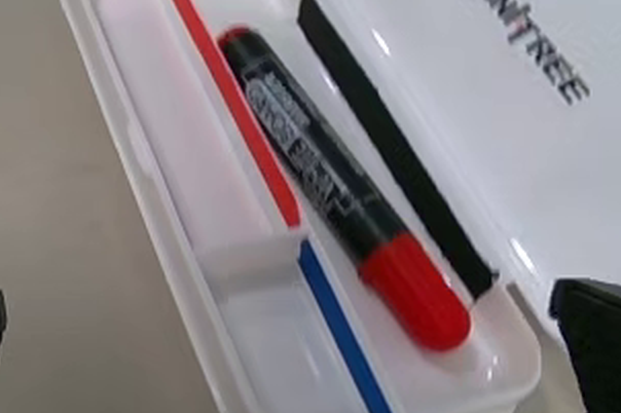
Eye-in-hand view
(1) What's the minimum gripper opening that fits around the red marker?
Solution: 1.9 cm
(2) How far back from the lens is the red marker?
Solution: 24.5 cm
